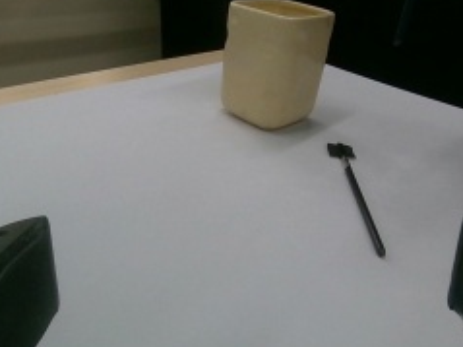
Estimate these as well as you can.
Would the cup at (276, 61) make it through a 5 cm-wide passage? (Y/N)

N

What size is the cup at (276, 61) along its longest edge? Answer in a sentence.

The actual length of the cup at (276, 61) is close to 13.8 cm.

What's the range from the camera to the cup at (276, 61)? Answer in a sentence.

As far as I can tell, the cup at (276, 61) is 38.2 cm from the camera.

